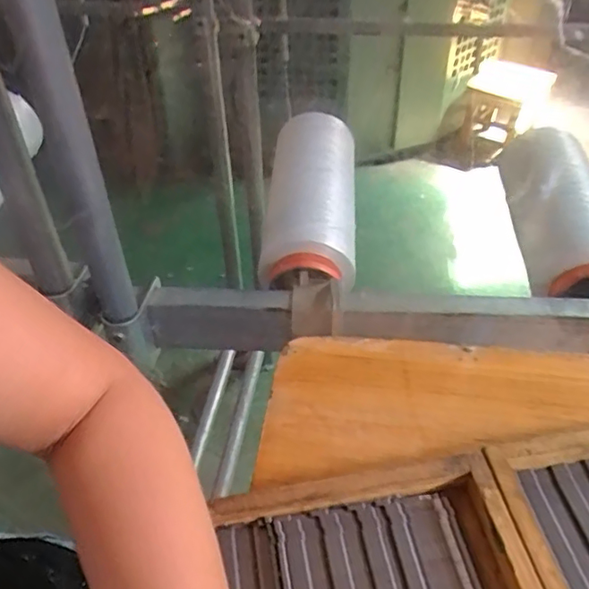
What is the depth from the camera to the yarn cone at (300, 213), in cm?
68.1
